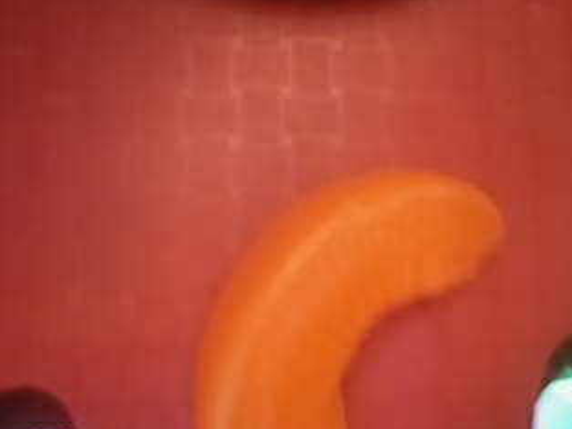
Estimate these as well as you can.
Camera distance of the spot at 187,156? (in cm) Looks like 9.8cm.
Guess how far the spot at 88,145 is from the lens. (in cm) 9.8cm, roughly.
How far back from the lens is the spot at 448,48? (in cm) About 10.1cm from the camera.
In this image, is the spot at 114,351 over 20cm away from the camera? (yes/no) no
